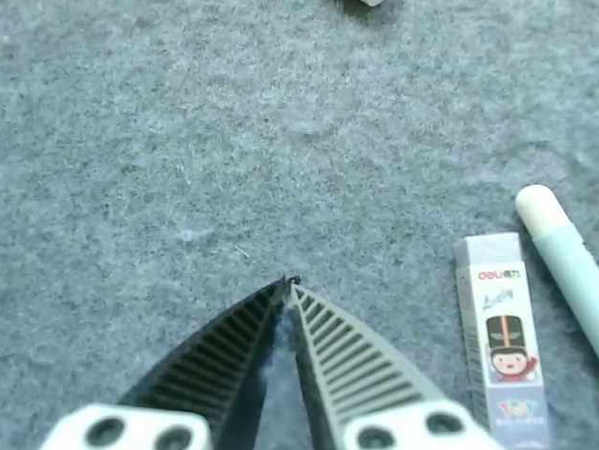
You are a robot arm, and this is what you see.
I'd like the distance from the camera to the eraser box at (500, 340).
Answer:
Somewhere near 4.8 inches.
I'd like the distance from the camera to the spot at (147, 136).
Answer:
Somewhere near 6.5 inches.
I'd like the distance from the camera to the spot at (290, 68).
Answer:
Somewhere near 6.4 inches.
I'd like the distance from the camera to the spot at (564, 289).
Answer:
Somewhere near 5.0 inches.
I'd like the distance from the camera to the spot at (112, 353).
Answer:
Somewhere near 5.9 inches.
I'd like the distance from the camera to the spot at (31, 416).
Answer:
Somewhere near 5.9 inches.
